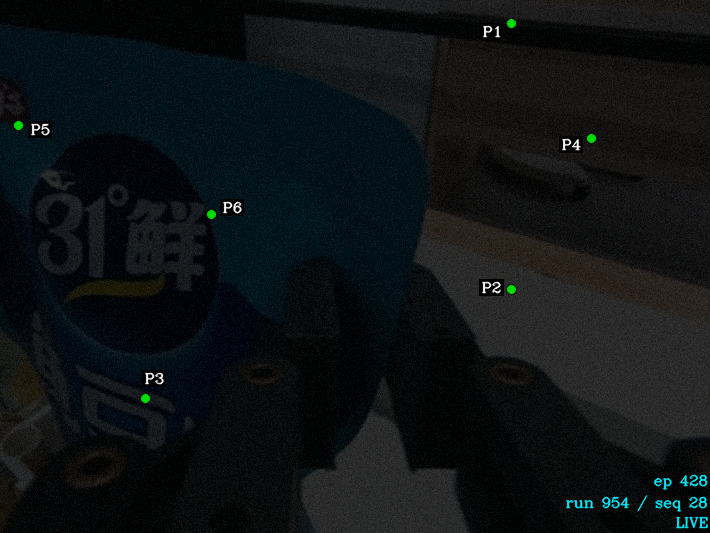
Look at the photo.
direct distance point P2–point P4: 1.102 meters.
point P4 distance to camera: 1.365 meters.
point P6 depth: 0.133 meters.
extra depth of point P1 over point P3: 0.861 meters.
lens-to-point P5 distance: 0.136 meters.
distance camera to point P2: 0.453 meters.
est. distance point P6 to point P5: 0.067 meters.
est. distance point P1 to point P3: 1.092 meters.
